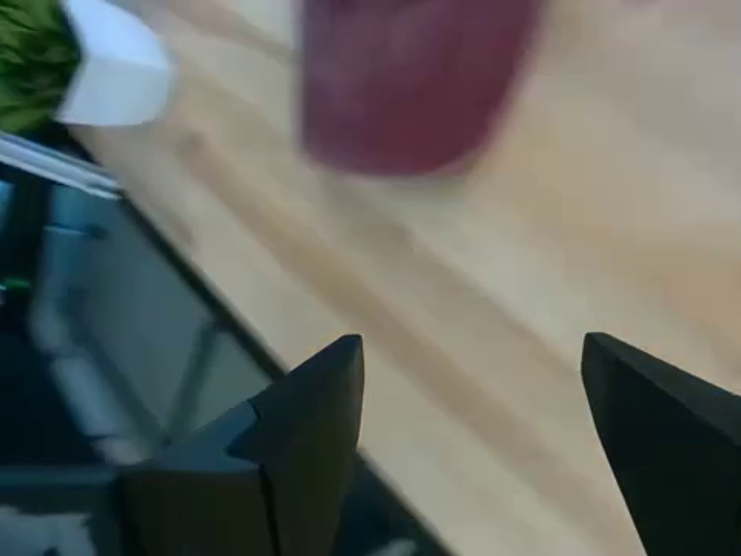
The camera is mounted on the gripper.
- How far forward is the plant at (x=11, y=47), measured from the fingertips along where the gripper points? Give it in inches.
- About 9.0 inches, forward only.
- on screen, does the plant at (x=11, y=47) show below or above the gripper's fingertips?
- In the camera image, the plant at (x=11, y=47) is above the gripper's fingertips.
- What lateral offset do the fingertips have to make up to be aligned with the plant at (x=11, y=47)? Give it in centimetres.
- Close to 26.3 centimetres to the left.
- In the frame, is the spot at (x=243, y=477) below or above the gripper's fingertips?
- The spot at (x=243, y=477) appears below the gripper's fingertips in the frame.
